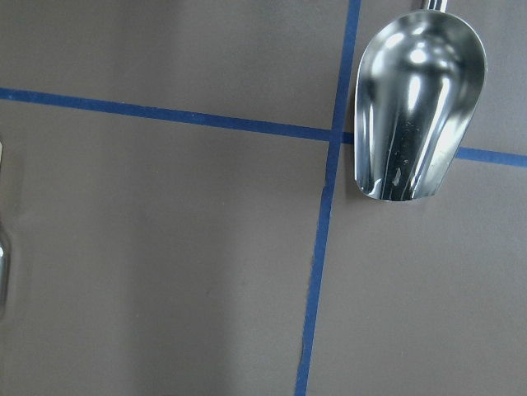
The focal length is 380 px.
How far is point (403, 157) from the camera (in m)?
0.302
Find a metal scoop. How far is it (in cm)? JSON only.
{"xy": [423, 65], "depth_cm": 28.8}
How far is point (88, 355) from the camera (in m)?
0.336
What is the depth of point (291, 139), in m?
0.329
